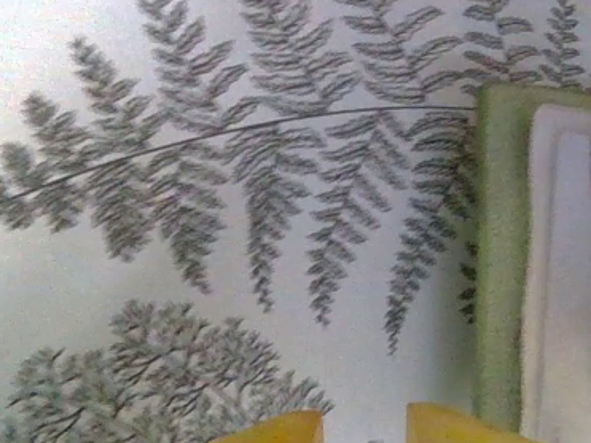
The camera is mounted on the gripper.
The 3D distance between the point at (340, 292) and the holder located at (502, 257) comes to 0.04 meters.
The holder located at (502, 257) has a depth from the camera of 0.13 meters.
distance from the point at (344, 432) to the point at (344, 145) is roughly 0.06 meters
